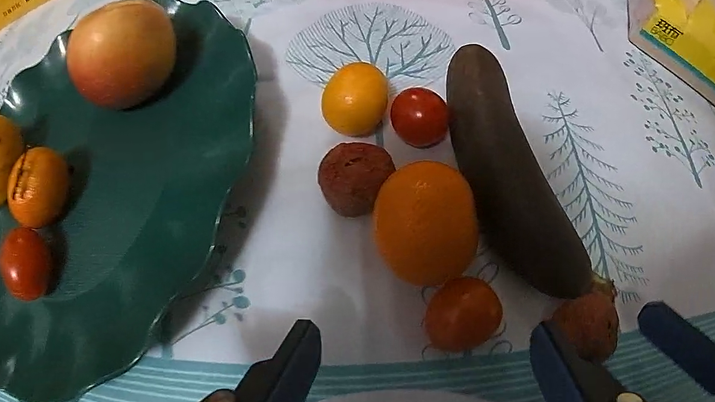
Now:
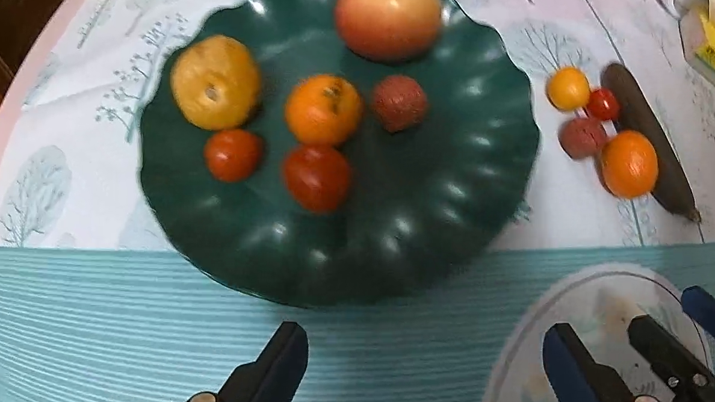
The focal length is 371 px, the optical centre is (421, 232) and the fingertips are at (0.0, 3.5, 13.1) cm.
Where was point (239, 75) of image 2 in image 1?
out of view
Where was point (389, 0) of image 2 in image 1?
[92, 35]
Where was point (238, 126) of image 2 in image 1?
[1, 204]
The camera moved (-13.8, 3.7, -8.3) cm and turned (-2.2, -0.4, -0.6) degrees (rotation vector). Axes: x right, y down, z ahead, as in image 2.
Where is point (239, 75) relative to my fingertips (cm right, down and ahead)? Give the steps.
Same point in image 1: out of view, so can't triangulate
Estimated depth ≈ 16.9 cm
Right of the camera ≈ -9.8 cm
Down from the camera ≈ -8.4 cm
Offset = (right, down, depth) − fingertips = (-9.8, -8.4, 16.9) − (0.0, 3.5, 13.1) = (-9.8, -11.9, 3.8) cm
Between the fingers? no
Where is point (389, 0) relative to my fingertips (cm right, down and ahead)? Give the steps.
Same point in image 1: (92, 35)
Lens distortion: too large to triangulate
Estimated depth ≈ 18.2 cm
Right of the camera ≈ -1.8 cm
Down from the camera ≈ -13.3 cm
Offset = (right, down, depth) − fingertips = (-1.8, -13.3, 18.2) − (0.0, 3.5, 13.1) = (-1.8, -16.8, 5.1) cm
Between the fingers? no
